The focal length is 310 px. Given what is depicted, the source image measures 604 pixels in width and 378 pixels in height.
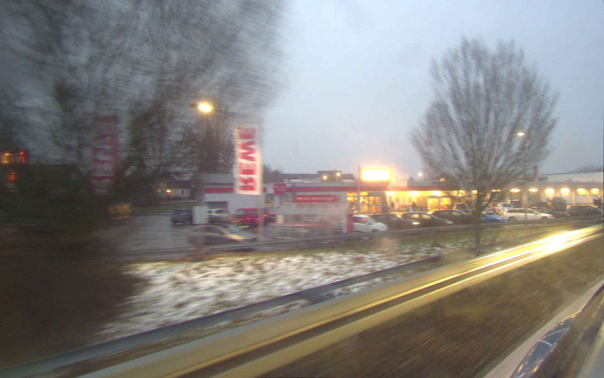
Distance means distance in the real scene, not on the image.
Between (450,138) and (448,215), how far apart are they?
17.6 m

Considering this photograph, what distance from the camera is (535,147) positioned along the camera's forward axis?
10.7 metres

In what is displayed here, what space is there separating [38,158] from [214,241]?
15.6m

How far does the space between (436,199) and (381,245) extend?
40949 millimetres

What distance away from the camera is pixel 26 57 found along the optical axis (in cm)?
207

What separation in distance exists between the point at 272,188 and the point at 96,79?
43.6 metres

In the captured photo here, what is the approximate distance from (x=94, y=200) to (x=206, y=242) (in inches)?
589

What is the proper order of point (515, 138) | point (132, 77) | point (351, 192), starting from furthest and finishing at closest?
point (351, 192) → point (515, 138) → point (132, 77)

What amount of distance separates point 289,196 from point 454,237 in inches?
1078

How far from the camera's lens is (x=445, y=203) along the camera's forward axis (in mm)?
54491

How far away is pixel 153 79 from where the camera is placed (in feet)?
7.75

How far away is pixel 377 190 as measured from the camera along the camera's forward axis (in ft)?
162

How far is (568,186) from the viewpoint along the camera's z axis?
2609 inches

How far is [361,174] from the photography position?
155 feet

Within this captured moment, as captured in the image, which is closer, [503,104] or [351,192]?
[503,104]

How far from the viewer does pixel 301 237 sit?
18593mm

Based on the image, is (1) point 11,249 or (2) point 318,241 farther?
(2) point 318,241

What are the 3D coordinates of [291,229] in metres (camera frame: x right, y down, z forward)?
(-0.49, 3.08, 22.50)

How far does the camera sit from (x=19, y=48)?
6.66 ft

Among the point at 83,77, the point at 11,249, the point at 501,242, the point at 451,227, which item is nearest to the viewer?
the point at 83,77

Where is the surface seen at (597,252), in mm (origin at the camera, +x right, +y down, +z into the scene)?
(7223, 1547, 7520)

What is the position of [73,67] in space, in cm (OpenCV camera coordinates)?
(-171, -86, 238)
